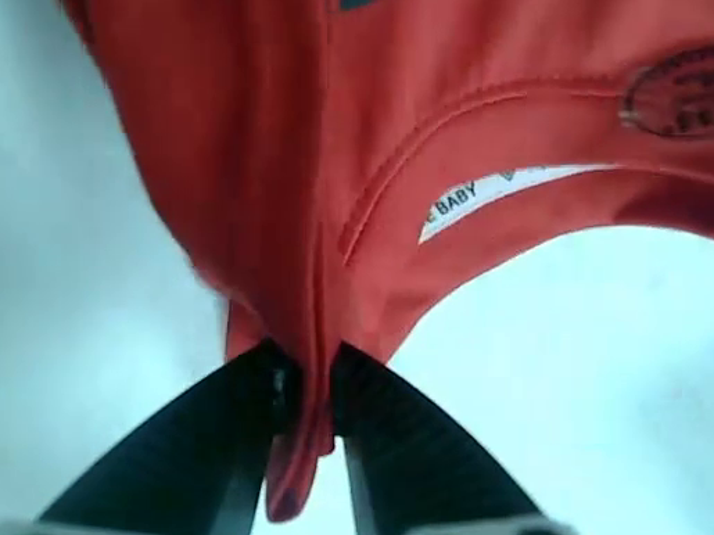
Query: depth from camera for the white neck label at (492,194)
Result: 16.1 cm
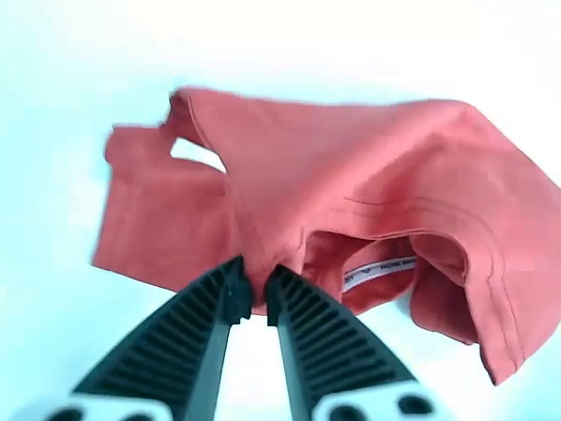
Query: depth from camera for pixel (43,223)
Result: 29.4 cm
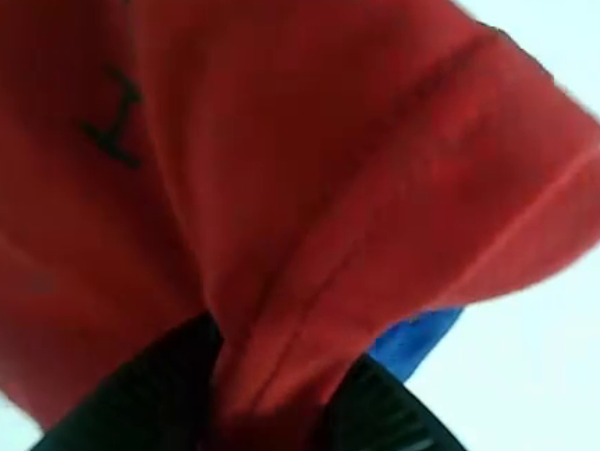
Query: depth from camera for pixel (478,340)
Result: 32.0 cm
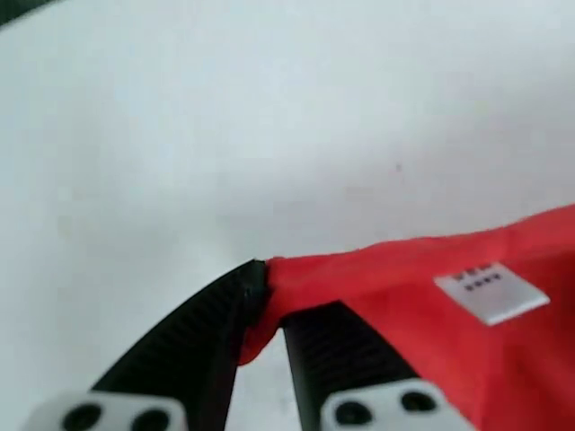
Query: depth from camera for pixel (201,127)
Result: 27.1 cm
